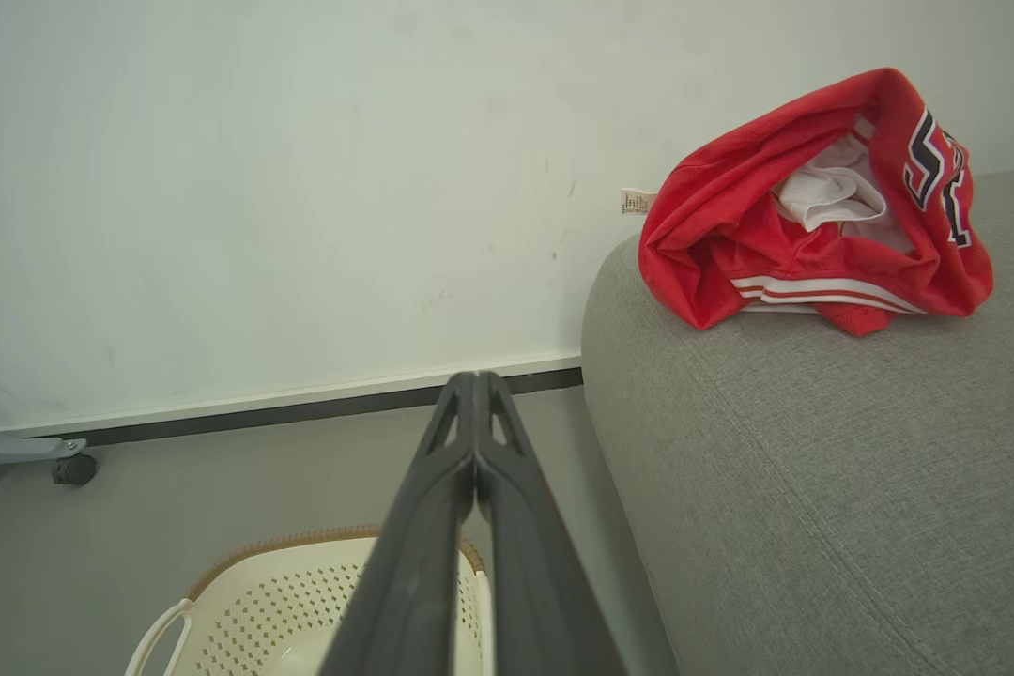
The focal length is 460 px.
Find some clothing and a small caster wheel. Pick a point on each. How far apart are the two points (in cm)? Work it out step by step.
Clothing: pixel (806, 222), depth ≈ 28.8 cm
Small caster wheel: pixel (72, 472), depth ≈ 76.9 cm
Gap in the image plane ≈ 98.2 cm
Depth gap = 76.9 - 28.8 = 48.1 cm
Straight-line distance = √(gap in the image plane² + depth gap²) = √(98.2² + 48.1²) = 109.3 cm
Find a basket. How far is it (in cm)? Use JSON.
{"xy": [260, 611], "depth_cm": 49.7}
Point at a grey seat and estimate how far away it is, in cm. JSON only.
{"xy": [852, 472], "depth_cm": 23.4}
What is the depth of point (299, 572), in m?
0.49
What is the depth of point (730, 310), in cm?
33.4
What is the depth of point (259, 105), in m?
0.56
